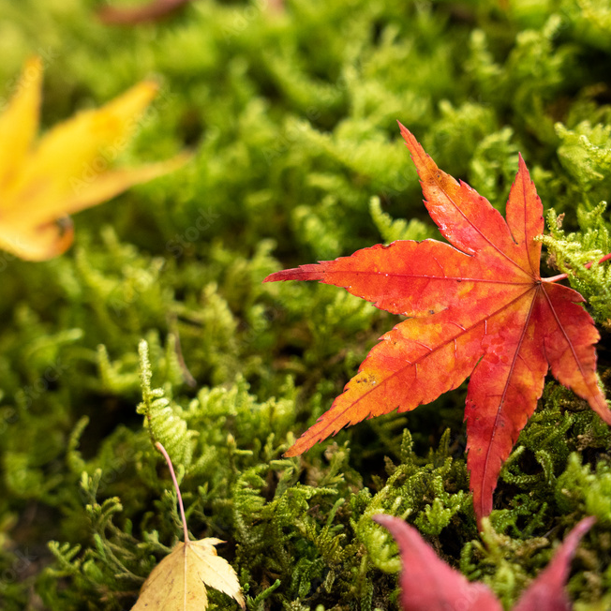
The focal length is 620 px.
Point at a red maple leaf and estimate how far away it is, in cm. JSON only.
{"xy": [465, 321], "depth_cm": 8.8}
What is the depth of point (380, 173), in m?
0.12
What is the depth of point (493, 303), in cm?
8.9
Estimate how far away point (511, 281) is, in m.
0.09
